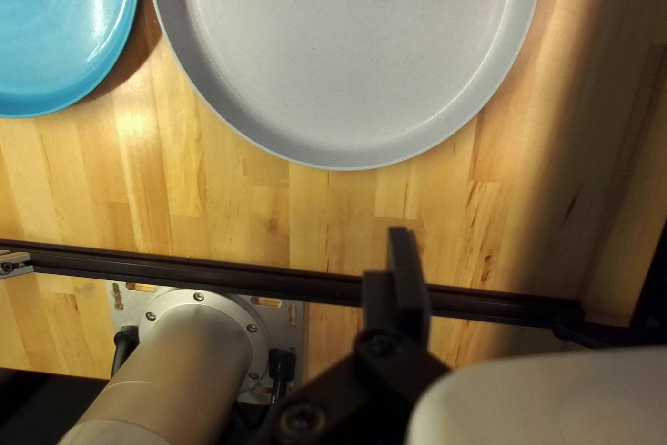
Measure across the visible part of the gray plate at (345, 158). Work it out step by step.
True span: about 21.4 cm
Edge pixels: (193, 85), (499, 85)
Span in pixels = 499 - 193 = 306 px
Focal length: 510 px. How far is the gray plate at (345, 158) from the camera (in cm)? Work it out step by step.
Depth = focal length * true span / span in pixels = 510 * 21.4 / 306 = 35.7 cm
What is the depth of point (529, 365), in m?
0.077
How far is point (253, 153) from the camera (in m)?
0.404
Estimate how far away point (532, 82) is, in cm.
35.6
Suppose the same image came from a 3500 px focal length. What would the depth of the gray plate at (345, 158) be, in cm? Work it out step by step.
Depth = focal length * true span / span in pixels = 3500 * 21.4 / 306 = 244.8 cm
